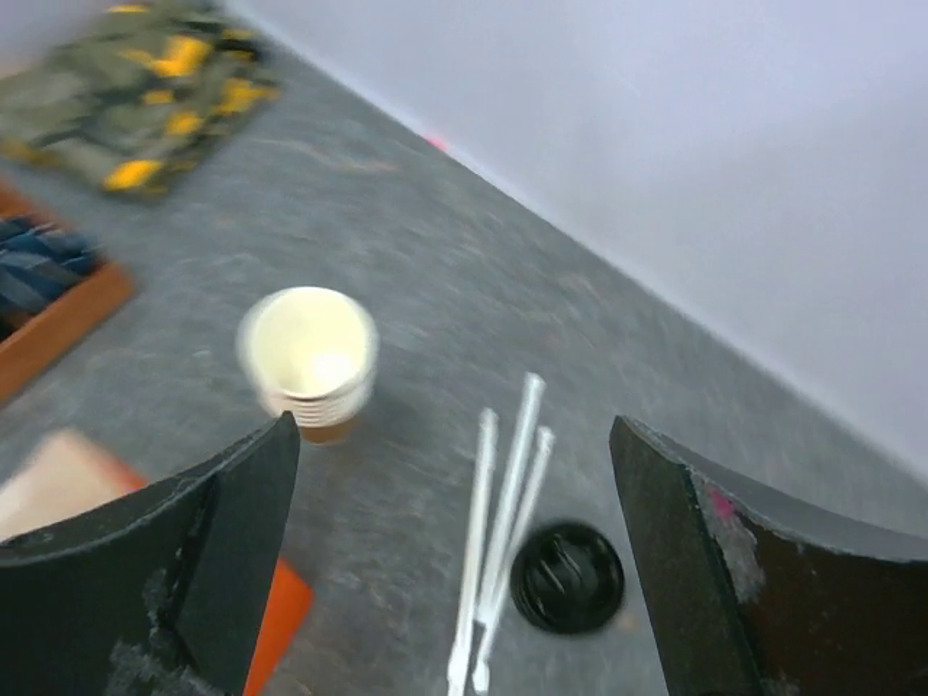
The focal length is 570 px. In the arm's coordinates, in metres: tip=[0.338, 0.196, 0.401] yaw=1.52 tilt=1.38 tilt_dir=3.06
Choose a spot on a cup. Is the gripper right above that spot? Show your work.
Cup: pixel (308, 340)
Where the gripper would land: (381, 594)
Error right in the image ≈ -0.070 m
Error up in the image ≈ 0.151 m
Image right, in the arm's axes = (cos(yaw), sin(yaw)) = (cos(1.52), sin(1.52)) = (0.051, 0.999)
Image up, in the arm's axes = (-sin(yaw), cos(yaw)) = (-0.999, 0.051)
Move = error right × image right + error up × image up = -0.070 × (0.051, 0.999) + 0.151 × (-0.999, 0.051) = (-0.154, -0.062) m
Target = tip + move = (0.338, 0.196) + (-0.154, -0.062) = (0.184, 0.134) m
Distance to move = √((-0.154)² + (-0.062)²) = 0.166 m
Lined up (within 0.02 m)? 0.166 ≥ 0.02, so no
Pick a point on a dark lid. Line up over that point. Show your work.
Dark lid: pixel (569, 579)
Where the gripper would land: (381, 594)
Error right in the image ≈ 0.154 m
Error up in the image ≈ 0.010 m
Image right, in the arm's axes = (cos(yaw), sin(yaw)) = (cos(1.52), sin(1.52)) = (0.051, 0.999)
Image up, in the arm's axes = (-sin(yaw), cos(yaw)) = (-0.999, 0.051)
Move = error right × image right + error up × image up = 0.154 × (0.051, 0.999) + 0.010 × (-0.999, 0.051) = (-0.002, 0.154) m
Target = tip + move = (0.338, 0.196) + (-0.002, 0.154) = (0.336, 0.350) m
Distance to move = √((-0.002)² + 0.154²) = 0.154 m
Already lined up (within 0.02 m)? 0.154 ≥ 0.02, so no
